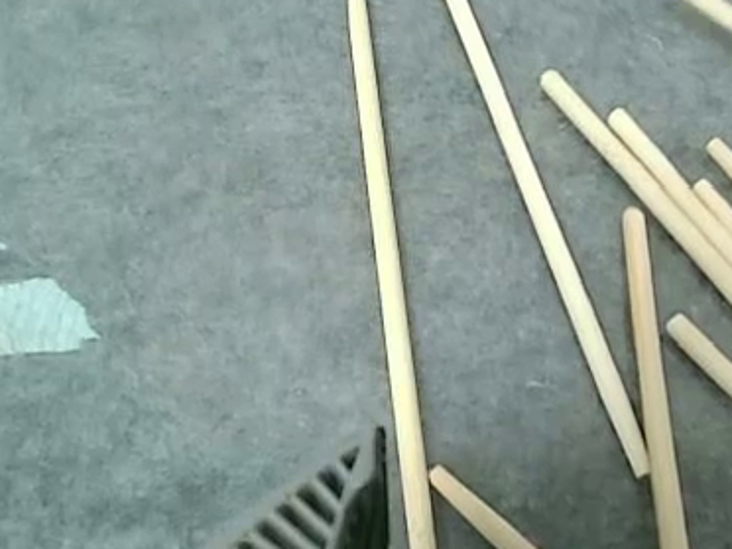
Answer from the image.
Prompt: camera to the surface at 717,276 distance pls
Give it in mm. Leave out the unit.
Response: 173

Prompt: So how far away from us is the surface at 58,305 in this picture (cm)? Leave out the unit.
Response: 17.9

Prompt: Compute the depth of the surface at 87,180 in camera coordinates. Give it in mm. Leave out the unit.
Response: 189

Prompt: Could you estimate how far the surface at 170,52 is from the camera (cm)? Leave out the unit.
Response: 20.0

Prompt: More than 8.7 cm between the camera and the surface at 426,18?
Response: yes

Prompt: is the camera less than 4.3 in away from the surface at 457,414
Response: no

